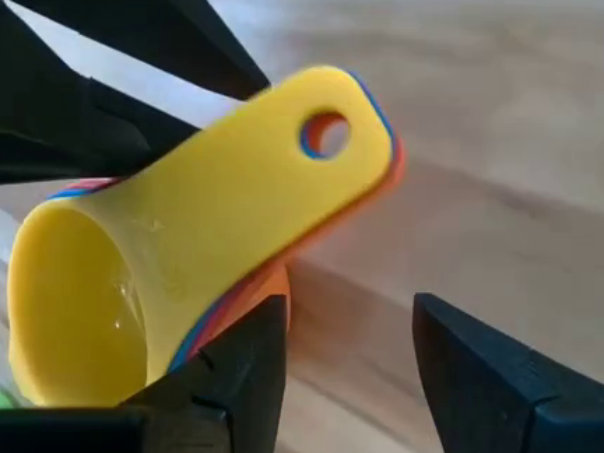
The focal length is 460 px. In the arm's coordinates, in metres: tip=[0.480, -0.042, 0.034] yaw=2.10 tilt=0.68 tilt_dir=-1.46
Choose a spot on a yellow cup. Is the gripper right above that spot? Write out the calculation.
Yellow cup: pixel (155, 252)
Where the gripper would land: (418, 286)
Error right in the picture ≈ -0.037 m
Error up in the picture ≈ 0.015 m
Picture right, in the arm's axes = (cos(yaw), sin(yaw)) = (cos(2.10), sin(2.10)) = (-0.505, 0.863)
Picture up, in the arm's axes = (-sin(yaw), cos(yaw)) = (-0.863, -0.505)
Move = error right · picture right + error up · picture up = -0.037 · (-0.505, 0.863) + 0.015 · (-0.863, -0.505) = (0.006, -0.040) m
New position = tip + move = (0.480, -0.042) + (0.006, -0.040) = (0.486, -0.082) m
Length of the move = √(0.006² + (-0.040)²) = 0.040 m
Lined up (within 0.02 m)? 0.040 ≥ 0.02, so no
